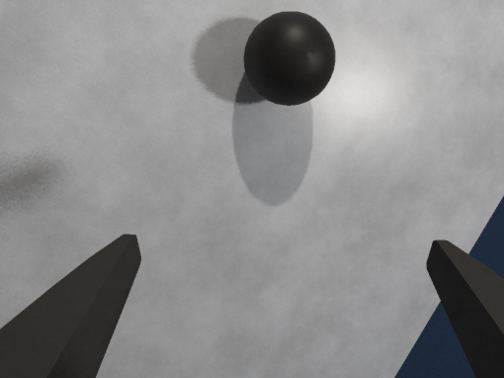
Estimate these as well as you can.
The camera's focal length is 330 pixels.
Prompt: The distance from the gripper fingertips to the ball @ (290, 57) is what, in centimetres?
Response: 13.8

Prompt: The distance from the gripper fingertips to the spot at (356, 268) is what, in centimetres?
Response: 26.1

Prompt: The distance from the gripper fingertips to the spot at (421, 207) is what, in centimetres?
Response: 29.3

